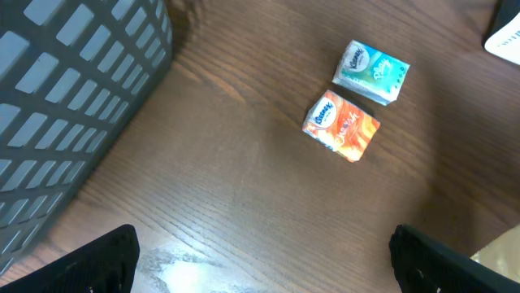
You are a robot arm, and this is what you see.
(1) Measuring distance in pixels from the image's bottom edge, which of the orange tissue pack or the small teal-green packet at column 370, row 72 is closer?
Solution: the orange tissue pack
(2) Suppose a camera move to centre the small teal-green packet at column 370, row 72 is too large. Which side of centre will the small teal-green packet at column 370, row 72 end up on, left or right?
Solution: left
